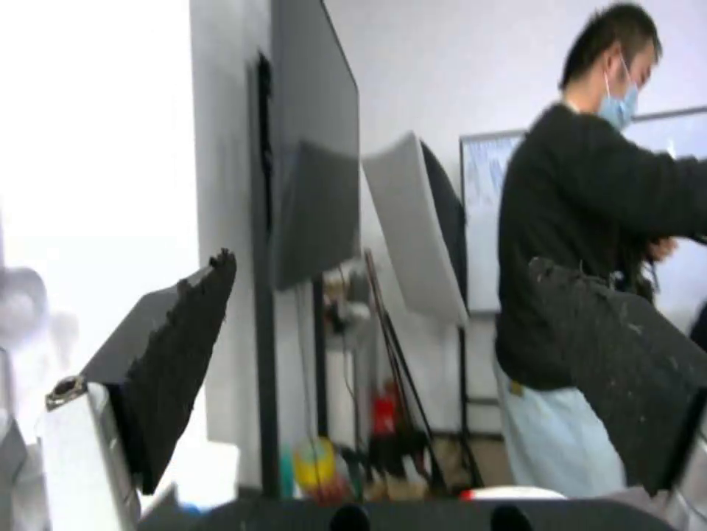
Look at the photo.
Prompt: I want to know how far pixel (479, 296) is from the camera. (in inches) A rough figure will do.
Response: Around 101 in.

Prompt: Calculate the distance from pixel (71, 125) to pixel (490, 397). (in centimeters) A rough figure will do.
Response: 271 cm or so.

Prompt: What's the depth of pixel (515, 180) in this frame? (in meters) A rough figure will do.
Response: That's 1.06 m.

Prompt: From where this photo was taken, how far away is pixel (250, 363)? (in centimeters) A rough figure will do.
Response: 94 cm.

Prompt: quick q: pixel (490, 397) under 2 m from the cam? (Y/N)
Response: N

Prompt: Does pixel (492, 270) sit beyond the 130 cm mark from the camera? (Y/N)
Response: Y

